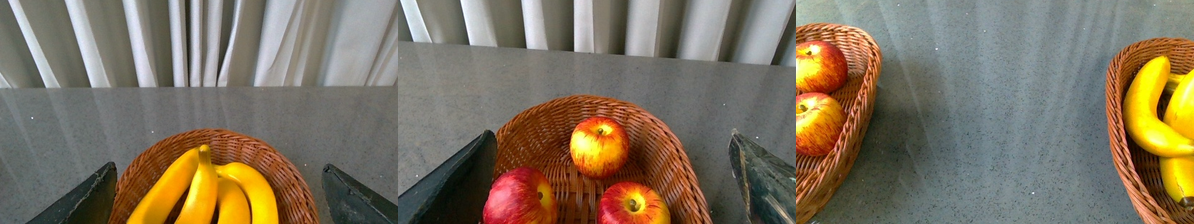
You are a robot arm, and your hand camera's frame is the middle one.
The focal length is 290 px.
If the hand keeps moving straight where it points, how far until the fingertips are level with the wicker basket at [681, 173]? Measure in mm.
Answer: About 136mm.
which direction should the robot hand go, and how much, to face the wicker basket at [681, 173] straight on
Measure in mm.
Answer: Right 96mm, down 168mm.
